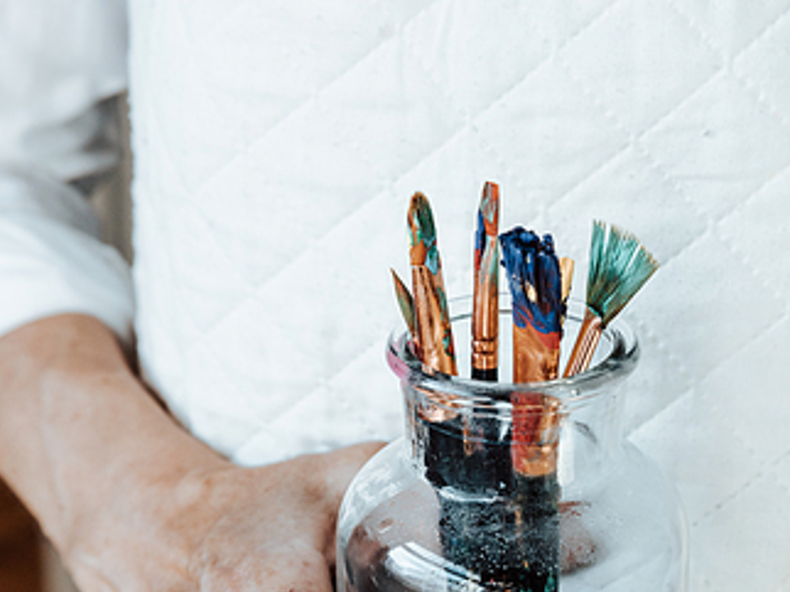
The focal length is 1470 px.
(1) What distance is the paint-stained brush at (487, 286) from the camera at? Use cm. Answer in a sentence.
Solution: The scene depth at the paint-stained brush at (487, 286) is 46.3 cm.
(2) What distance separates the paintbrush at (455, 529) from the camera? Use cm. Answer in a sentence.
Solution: The estimated depth of the paintbrush at (455, 529) from the camera is 47.8 cm.
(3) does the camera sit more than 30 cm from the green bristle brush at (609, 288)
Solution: Yes
